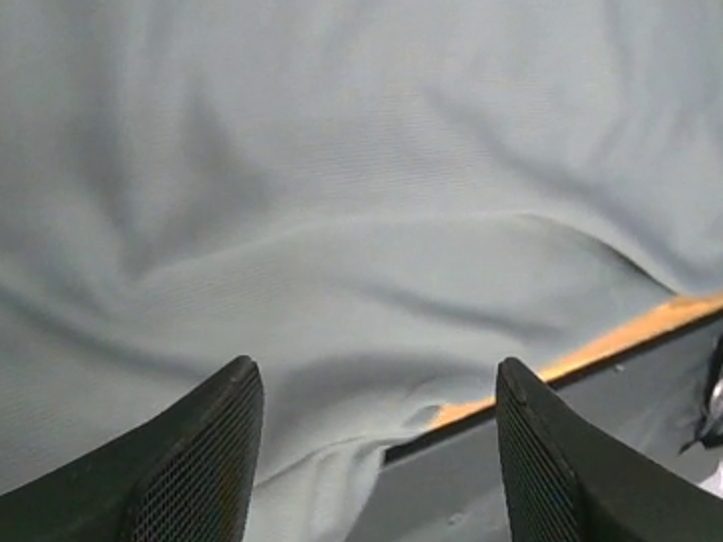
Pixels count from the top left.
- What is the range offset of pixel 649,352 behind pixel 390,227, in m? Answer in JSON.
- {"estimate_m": 0.143}
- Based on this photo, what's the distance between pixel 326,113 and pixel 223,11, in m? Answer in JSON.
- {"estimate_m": 0.040}
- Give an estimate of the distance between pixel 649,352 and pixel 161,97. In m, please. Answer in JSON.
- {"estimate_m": 0.289}
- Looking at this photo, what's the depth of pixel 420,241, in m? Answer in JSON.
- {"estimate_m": 0.253}
